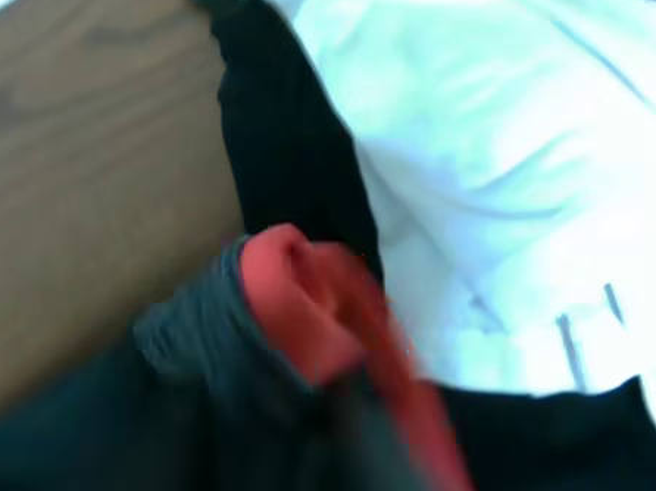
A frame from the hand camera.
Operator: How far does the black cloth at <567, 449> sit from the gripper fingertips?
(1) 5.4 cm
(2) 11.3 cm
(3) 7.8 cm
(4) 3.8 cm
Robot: 2
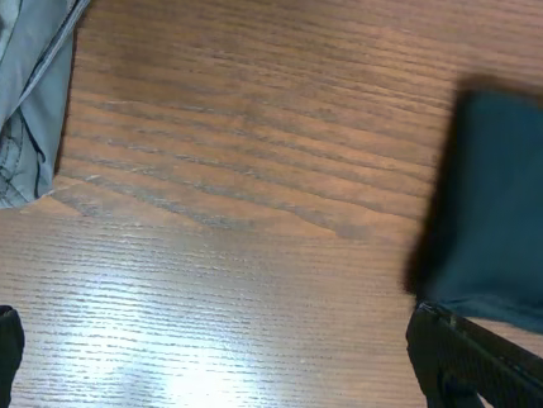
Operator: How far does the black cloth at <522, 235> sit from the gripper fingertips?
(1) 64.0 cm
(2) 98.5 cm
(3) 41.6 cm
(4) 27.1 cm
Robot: 4
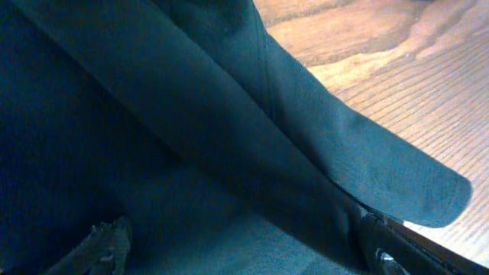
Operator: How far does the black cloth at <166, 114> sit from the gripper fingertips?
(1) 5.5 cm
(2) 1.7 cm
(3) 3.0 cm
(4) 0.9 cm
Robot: 1
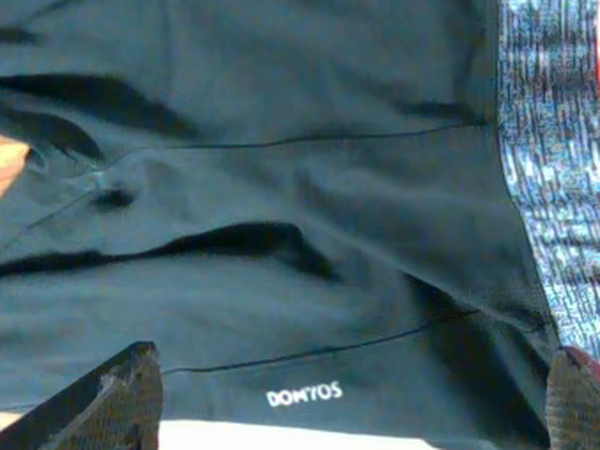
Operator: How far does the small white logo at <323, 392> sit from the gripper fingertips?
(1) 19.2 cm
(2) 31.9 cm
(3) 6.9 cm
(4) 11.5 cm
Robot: 1
